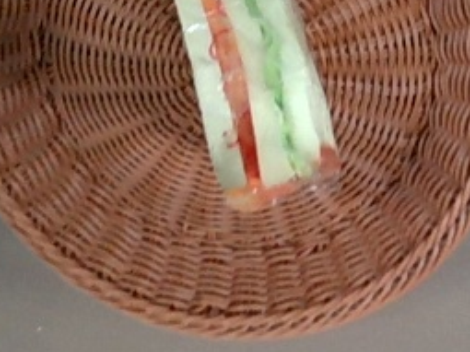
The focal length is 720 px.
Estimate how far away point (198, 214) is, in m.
0.43
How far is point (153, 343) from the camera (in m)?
0.49
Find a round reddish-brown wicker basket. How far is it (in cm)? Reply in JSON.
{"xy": [30, 185], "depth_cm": 40.6}
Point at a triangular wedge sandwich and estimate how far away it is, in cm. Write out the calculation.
Location: (244, 52)
Opposite edges: (191, 67), (303, 32)
Apparent span = √((303 − 191)² + (67 − 32)²) = 117 px
Physical span ≈ 5.1 cm
Depth = focal length × physical span ÷ apparent span = 720 × 5.1 ÷ 117 = 31.4 cm
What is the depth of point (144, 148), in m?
0.41
